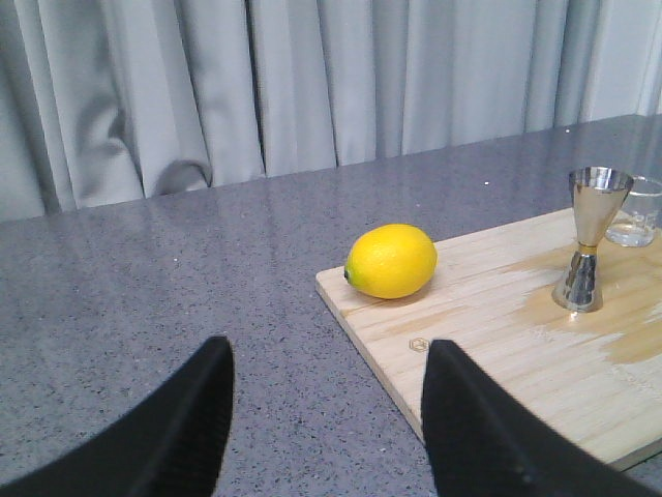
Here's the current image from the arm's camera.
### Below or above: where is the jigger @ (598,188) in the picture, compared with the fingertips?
The jigger @ (598,188) appears above the fingertips in the picture.

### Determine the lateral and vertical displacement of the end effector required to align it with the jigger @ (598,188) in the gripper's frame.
The gripper should go 20.6 cm right and 3.7 cm down.

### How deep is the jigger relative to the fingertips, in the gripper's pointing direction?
That'd be 27.4 cm.

